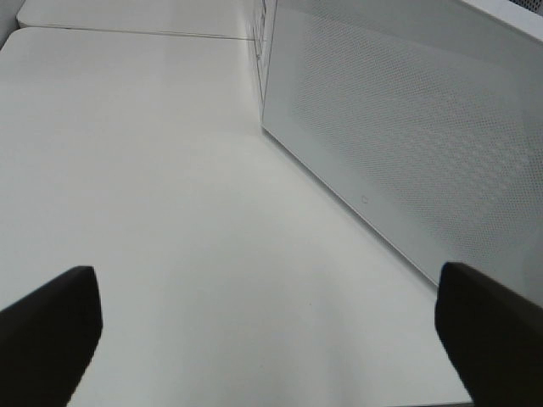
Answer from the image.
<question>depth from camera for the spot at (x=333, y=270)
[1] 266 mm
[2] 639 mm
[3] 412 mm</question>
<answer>3</answer>
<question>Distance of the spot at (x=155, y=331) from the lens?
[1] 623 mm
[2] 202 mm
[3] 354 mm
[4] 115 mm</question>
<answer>3</answer>
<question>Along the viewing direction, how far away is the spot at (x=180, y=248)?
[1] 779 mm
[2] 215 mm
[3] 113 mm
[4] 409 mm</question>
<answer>4</answer>
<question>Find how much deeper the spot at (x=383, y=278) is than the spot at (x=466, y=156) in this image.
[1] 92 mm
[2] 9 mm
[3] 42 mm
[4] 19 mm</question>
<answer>1</answer>
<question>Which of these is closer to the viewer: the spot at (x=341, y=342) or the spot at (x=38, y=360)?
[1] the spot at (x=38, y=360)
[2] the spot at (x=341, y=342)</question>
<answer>1</answer>
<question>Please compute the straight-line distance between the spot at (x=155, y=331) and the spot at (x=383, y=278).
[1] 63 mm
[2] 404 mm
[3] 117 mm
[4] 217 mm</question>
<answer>4</answer>
